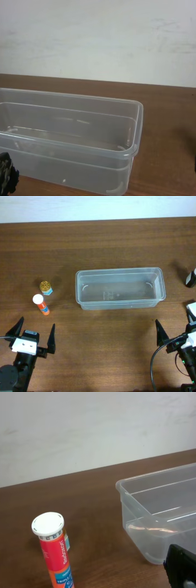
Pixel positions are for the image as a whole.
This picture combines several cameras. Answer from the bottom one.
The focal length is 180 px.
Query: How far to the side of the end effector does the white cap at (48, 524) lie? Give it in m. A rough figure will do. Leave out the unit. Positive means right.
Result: -0.03
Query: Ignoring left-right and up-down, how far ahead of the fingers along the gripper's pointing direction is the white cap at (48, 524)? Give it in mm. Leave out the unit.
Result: 79
